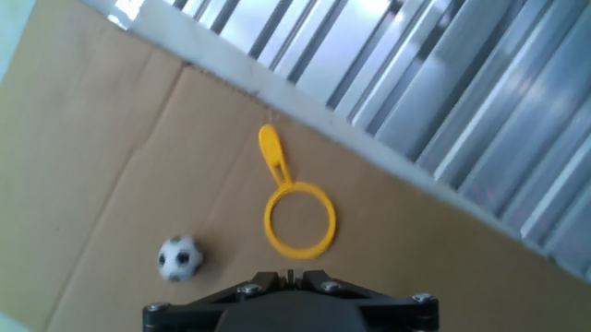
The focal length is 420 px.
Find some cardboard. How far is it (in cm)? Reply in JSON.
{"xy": [134, 170], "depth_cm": 36.8}
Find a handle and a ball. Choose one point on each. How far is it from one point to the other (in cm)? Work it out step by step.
Handle: pixel (270, 143), depth ≈ 34.8 cm
Ball: pixel (181, 254), depth ≈ 33.1 cm
Offset across the image ≈ 11.2 cm
Depth offset = 34.8 - 33.1 = 1.7 cm
Distance = √(offset across the image² + depth offset²) = √(11.2² + 1.7²) = 11.3 cm
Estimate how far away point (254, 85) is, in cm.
35.7
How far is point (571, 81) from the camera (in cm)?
32.2
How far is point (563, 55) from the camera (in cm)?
32.1
